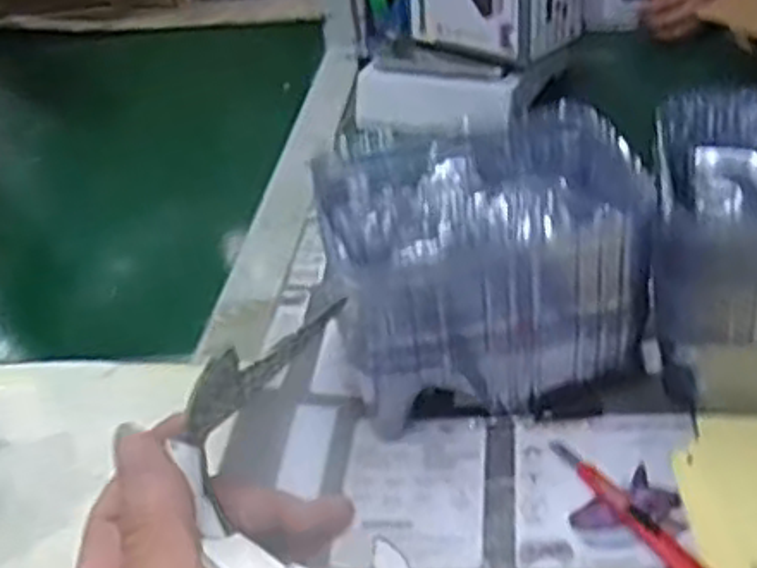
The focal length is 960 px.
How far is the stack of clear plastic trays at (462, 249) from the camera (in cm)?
67.9
